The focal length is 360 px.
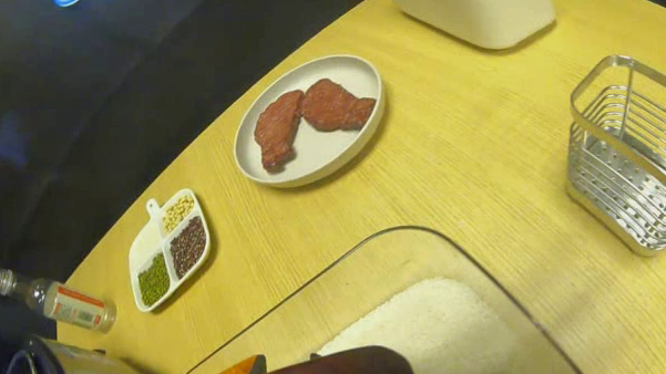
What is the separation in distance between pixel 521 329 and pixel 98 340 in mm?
584

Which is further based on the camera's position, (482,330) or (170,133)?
(170,133)

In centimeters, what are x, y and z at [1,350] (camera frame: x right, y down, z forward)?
(-89.0, 49.0, 53.2)

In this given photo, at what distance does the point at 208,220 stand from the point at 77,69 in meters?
0.376

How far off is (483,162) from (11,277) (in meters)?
0.580

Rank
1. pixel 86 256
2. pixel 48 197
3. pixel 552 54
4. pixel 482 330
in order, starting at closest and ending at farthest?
pixel 482 330 < pixel 552 54 < pixel 48 197 < pixel 86 256

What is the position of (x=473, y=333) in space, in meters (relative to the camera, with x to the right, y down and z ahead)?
(0.099, 0.109, 0.208)

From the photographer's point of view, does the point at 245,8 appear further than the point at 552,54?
Yes

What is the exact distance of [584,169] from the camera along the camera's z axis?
0.603ft

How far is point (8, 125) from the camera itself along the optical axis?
0.403 metres

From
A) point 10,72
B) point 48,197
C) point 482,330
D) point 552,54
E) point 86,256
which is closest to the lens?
point 482,330

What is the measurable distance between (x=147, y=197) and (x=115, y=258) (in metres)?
0.135

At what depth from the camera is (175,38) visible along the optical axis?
50.5cm

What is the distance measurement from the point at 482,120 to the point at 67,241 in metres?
0.752

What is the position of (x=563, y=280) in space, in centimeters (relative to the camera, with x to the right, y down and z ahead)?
(16.5, 6.8, 20.2)

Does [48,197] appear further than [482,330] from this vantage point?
Yes

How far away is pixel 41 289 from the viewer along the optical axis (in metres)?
0.342

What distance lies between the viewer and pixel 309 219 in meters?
0.354

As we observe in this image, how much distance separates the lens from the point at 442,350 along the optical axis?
212 millimetres

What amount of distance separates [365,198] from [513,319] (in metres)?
0.183

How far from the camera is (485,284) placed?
231mm

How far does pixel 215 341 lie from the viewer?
0.323 meters

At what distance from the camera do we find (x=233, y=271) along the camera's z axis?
1.197 feet
